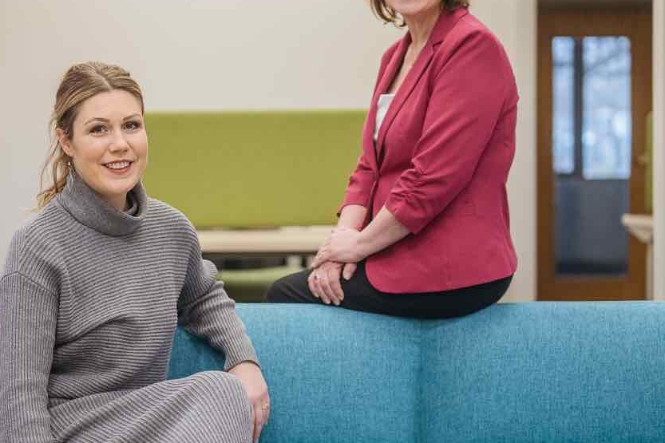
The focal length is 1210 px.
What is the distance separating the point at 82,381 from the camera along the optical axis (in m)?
2.01

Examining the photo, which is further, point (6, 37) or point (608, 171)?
point (608, 171)

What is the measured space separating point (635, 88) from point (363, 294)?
211 inches

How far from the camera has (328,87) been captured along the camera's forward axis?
228 inches

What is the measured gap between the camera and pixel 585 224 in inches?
296

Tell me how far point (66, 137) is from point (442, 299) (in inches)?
31.8

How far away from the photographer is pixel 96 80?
202cm

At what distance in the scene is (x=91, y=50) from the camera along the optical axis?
569cm

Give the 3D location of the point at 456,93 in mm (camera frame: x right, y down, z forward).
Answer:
(230, -239, 2291)

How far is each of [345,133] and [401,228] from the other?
2544 mm

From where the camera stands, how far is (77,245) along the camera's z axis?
199 cm

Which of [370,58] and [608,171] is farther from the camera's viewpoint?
[608,171]

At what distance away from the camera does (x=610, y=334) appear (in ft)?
8.01

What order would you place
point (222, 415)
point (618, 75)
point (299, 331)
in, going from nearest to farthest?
point (222, 415), point (299, 331), point (618, 75)

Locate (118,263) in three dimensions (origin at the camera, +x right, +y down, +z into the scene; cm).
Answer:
(-36, 7, 203)

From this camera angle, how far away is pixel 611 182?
751 cm

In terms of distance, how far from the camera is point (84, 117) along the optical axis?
200 centimetres

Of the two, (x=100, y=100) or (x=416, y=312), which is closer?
(x=100, y=100)

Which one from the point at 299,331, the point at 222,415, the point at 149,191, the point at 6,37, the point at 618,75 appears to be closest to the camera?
the point at 222,415

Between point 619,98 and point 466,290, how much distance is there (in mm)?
5309

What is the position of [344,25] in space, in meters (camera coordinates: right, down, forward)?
(0.06, -0.93, 5.76)

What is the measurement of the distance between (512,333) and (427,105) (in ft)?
1.58

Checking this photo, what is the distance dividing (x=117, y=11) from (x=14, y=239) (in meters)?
3.90
